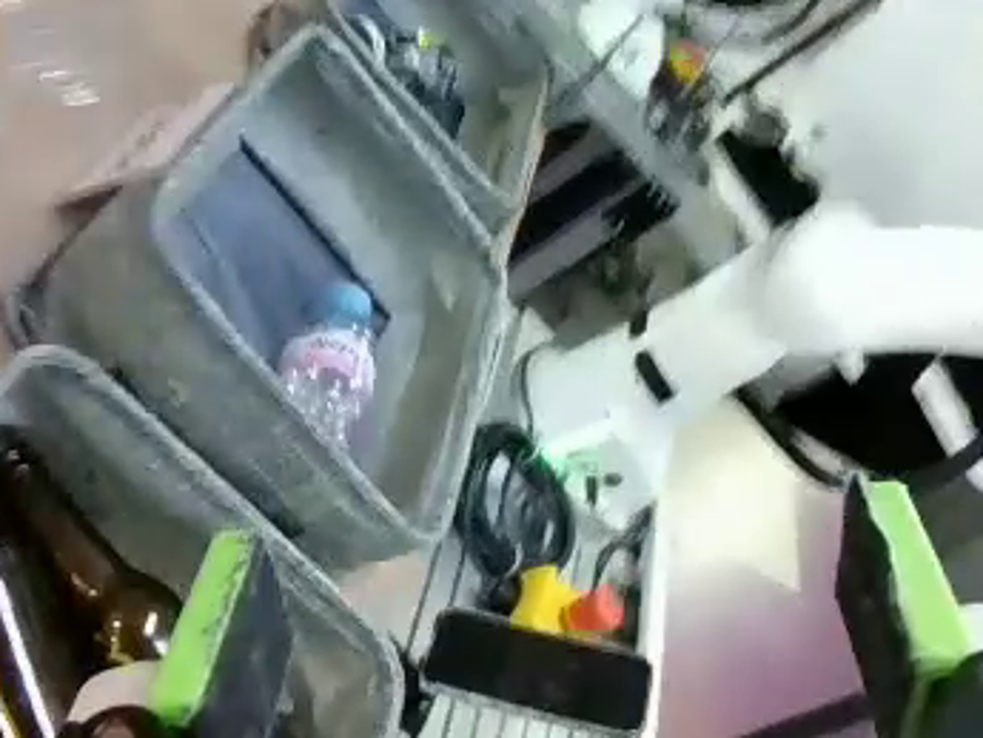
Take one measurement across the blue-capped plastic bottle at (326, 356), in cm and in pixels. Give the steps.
Physical size ≈ 5.1 cm
Edge pixels: (291, 340), (374, 378)
Apparent size = √((374 − 291)² + (378 − 340)²) = 91 px
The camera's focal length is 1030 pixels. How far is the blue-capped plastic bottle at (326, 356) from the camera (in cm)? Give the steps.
Distance = focal length × physical size ÷ apparent size = 1030 × 5.1 ÷ 91 = 57.7 cm
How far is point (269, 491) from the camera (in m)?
0.470
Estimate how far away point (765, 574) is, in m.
1.070
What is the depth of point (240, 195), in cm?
65.7
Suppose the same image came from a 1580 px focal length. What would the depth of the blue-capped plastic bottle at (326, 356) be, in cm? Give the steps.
Distance = focal length × physical size ÷ apparent size = 1580 × 5.1 ÷ 91 = 88.5 cm
